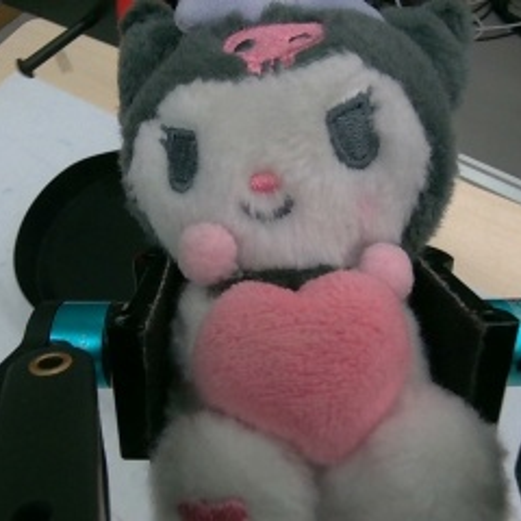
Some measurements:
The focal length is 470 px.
How wide is the pink heart seen at x=300, y=361 from the gripper's point of view?
Answer:
Best guess: 3.0 centimeters.
From this vantage point, how far off is the plush?
Answer:
7.5 centimeters or so.
Estimate the camera's range to the pink heart seen at x=300, y=361.
Answer:
The pink heart seen at x=300, y=361 sits about 6.6 centimeters away.
